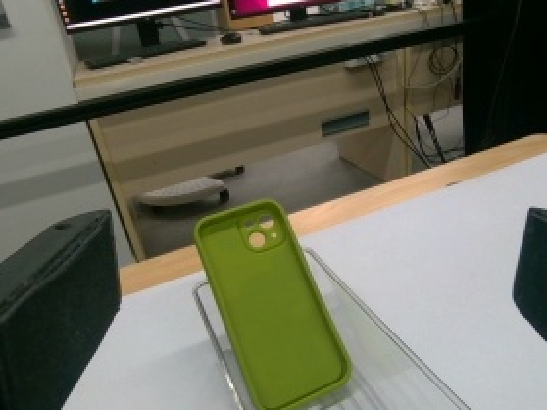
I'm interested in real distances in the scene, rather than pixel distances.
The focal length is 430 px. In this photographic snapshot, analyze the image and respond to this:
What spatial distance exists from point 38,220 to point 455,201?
1.276m

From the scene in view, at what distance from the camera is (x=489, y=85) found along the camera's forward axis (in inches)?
56.37

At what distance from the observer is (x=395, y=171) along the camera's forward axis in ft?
6.189

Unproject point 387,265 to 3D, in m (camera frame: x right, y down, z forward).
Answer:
(0.115, 0.061, 0.432)

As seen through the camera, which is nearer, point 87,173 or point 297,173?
point 87,173

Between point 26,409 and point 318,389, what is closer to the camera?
point 26,409

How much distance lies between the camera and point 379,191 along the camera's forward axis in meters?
0.623

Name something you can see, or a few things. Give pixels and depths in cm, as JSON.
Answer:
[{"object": "case", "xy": [273, 308], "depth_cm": 32.1}]

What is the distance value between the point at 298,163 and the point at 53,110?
1.459 metres

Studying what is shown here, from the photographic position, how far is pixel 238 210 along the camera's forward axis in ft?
1.128

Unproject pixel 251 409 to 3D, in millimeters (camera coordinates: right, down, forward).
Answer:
(-16, 147, 307)

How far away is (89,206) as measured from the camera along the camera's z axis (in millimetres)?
1391

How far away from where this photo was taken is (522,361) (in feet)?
1.016

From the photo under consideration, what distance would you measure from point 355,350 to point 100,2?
5.344 ft

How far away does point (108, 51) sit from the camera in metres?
1.922

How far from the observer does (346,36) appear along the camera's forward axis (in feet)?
4.910

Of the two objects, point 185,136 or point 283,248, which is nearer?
point 283,248

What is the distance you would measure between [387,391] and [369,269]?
14.6 centimetres
